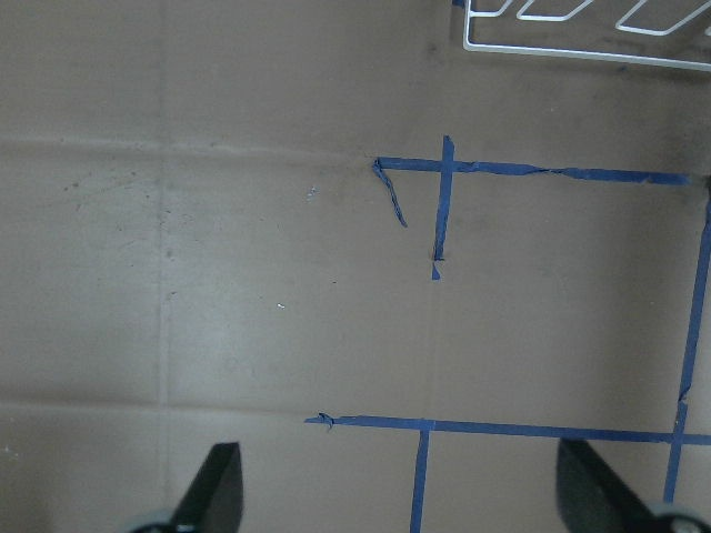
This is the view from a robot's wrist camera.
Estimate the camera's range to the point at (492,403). The point at (492,403) sits about 487 millimeters away.
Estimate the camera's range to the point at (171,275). The point at (171,275) sits about 473 millimeters away.
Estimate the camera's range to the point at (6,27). The point at (6,27) sits about 445 millimeters away.
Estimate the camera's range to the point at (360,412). The point at (360,412) sits about 489 millimeters away.
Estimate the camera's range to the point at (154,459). The point at (154,459) sits about 497 millimeters away.
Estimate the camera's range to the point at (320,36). The point at (320,36) sits about 445 millimeters away.
